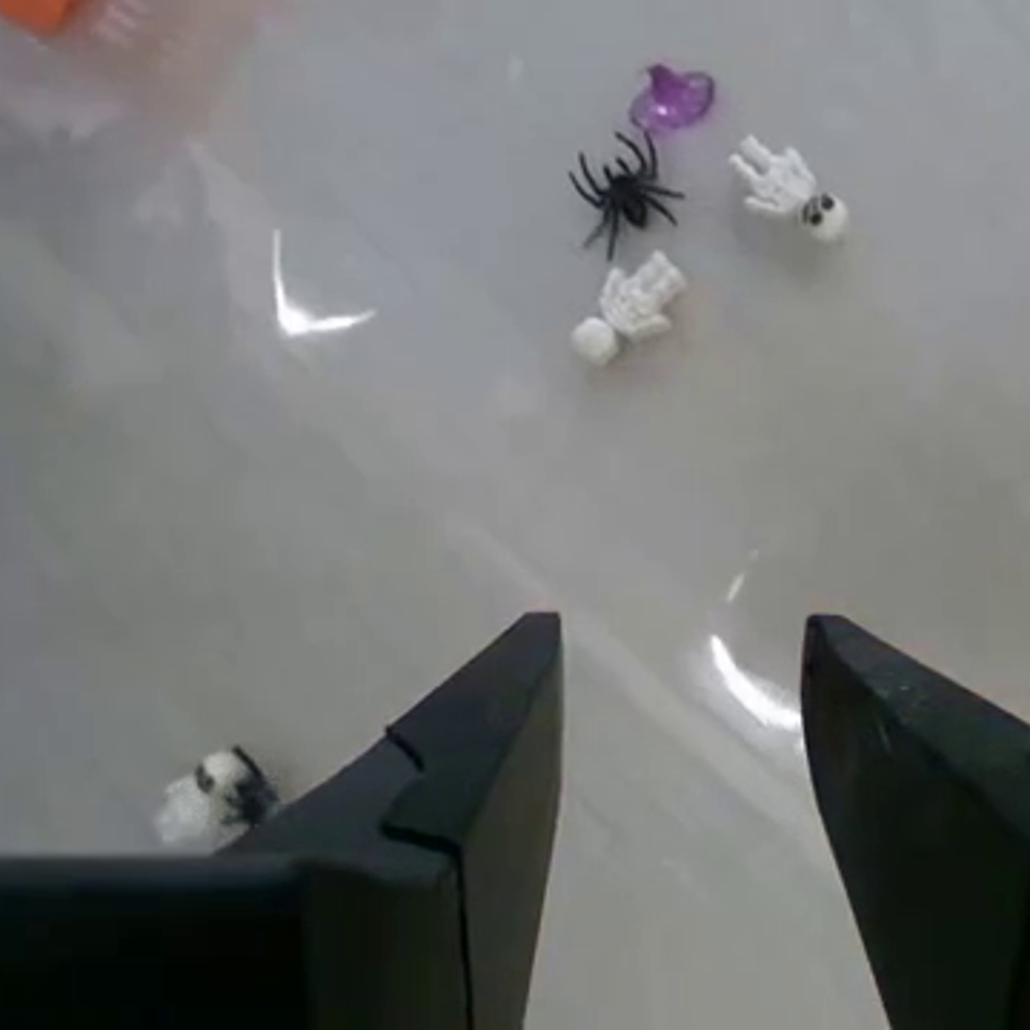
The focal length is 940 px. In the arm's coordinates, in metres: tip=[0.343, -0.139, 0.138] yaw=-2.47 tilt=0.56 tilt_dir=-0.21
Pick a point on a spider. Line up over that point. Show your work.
Spider: pixel (628, 195)
Where the gripper would land: (860, 622)
Error right in the image ≈ -0.060 m
Error up in the image ≈ 0.116 m
Image right, in the arm's axes = (cos(yaw), sin(yaw)) = (cos(-2.47), sin(-2.47)) = (-0.783, -0.622)
Image up, in the arm's axes = (-sin(yaw), cos(yaw)) = (0.622, -0.783)
Move = error right × image right + error up × image up = -0.060 × (-0.783, -0.622) + 0.116 × (0.622, -0.783) = (0.119, -0.054) m
Goal = tip + move = (0.343, -0.139) + (0.119, -0.054) = (0.462, -0.193) m
Length of the move = √(0.119² + (-0.054)²) = 0.131 m
Lined up before the move (within 0.02 m)? 0.131 ≥ 0.02, so no
